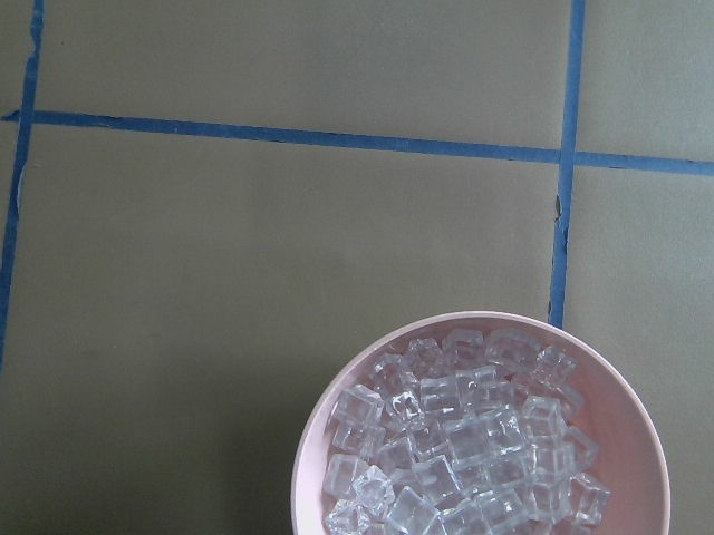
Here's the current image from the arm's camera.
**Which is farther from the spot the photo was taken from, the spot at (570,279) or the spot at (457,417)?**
the spot at (570,279)

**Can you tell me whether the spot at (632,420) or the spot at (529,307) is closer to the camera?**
the spot at (632,420)

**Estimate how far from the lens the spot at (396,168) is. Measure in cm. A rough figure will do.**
approximately 38 centimeters

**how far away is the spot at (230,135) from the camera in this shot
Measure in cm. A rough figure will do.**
approximately 38 centimeters

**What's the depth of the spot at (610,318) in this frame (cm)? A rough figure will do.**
approximately 37 centimeters

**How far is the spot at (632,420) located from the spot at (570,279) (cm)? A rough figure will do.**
approximately 12 centimeters

